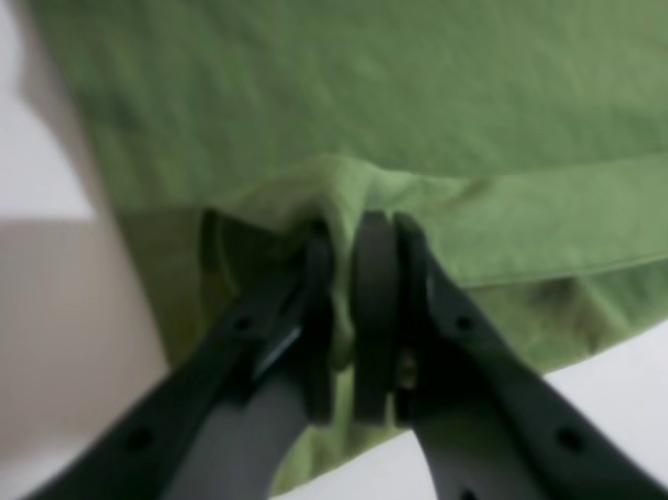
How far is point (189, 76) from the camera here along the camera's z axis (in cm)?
14.9

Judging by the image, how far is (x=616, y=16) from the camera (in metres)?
0.229

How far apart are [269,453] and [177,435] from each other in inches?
1.24

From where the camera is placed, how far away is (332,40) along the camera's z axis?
168 mm

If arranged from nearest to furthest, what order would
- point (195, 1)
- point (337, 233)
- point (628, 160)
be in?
point (337, 233) → point (195, 1) → point (628, 160)

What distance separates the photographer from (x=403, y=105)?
17.7 centimetres

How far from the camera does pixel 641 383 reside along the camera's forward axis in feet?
0.690

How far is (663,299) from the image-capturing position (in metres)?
0.220

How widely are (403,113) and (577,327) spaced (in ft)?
0.354

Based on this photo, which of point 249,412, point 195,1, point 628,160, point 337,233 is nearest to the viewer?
point 249,412

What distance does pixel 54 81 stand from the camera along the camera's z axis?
13.5 centimetres

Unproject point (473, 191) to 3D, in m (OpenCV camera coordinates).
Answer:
(0.050, -0.021, 0.177)

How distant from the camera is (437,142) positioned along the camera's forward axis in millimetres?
180

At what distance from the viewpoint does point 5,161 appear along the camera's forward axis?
128mm

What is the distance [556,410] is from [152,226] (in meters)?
0.112

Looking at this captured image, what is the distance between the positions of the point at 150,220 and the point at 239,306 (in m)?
0.059

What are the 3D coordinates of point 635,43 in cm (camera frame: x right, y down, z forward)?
(14.3, -9.8, 23.3)

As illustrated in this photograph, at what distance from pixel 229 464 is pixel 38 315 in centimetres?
7.9

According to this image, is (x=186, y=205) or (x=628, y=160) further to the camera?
(x=628, y=160)

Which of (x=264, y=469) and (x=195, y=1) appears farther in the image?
(x=195, y=1)

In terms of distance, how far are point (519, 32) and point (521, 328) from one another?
121 mm

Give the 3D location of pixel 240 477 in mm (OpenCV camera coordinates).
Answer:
(-15, 36, 79)
